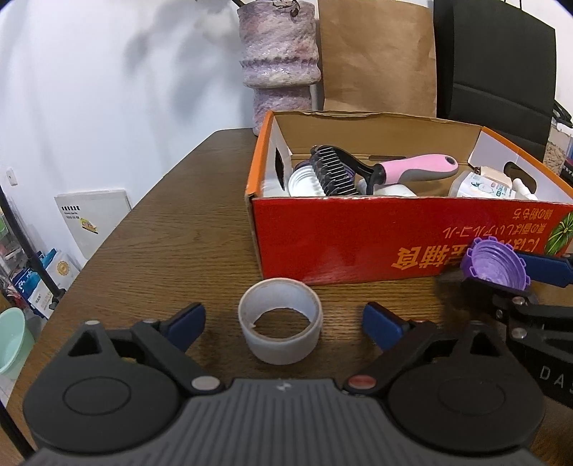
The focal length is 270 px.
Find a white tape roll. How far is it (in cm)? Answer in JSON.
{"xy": [273, 293], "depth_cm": 15.7}
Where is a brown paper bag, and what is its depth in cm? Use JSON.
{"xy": [379, 47], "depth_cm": 34.2}
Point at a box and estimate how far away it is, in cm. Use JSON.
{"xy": [353, 238], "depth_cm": 15.1}
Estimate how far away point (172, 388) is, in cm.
5.3
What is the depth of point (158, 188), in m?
0.319
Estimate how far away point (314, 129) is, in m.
0.327
